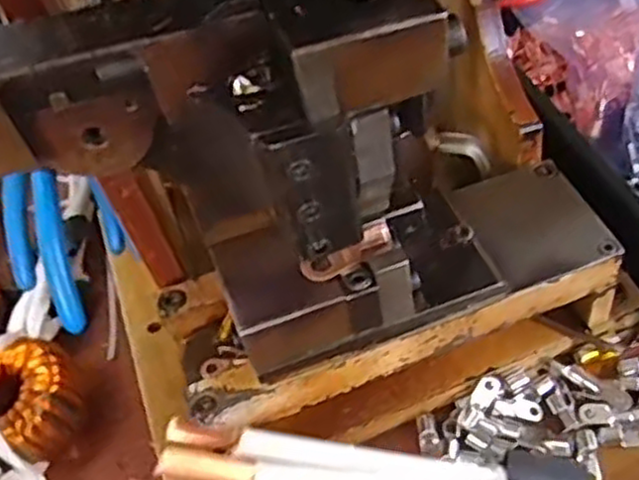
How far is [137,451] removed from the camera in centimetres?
43.9

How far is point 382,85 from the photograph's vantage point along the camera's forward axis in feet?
0.852

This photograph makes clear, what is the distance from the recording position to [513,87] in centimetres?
43.9

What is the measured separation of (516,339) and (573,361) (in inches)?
1.54

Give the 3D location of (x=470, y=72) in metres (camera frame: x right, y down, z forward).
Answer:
(0.100, -0.108, 0.472)

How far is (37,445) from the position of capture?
0.415 meters

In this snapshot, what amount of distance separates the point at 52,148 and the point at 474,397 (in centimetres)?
25.2

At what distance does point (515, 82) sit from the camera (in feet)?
1.439

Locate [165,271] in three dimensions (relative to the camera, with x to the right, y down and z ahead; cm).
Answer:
(-7.9, 1.9, 41.7)

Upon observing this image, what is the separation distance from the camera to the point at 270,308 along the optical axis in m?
0.339

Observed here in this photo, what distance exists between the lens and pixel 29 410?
1.371 feet

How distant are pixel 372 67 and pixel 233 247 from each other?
13.7 centimetres

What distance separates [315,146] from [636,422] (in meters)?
0.262

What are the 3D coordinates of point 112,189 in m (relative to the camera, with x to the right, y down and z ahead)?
(-0.094, -0.022, 0.377)

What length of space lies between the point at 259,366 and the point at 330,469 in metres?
0.125

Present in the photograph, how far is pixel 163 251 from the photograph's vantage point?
40.7cm

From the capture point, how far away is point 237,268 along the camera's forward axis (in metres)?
0.355

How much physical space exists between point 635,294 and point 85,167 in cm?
32.4
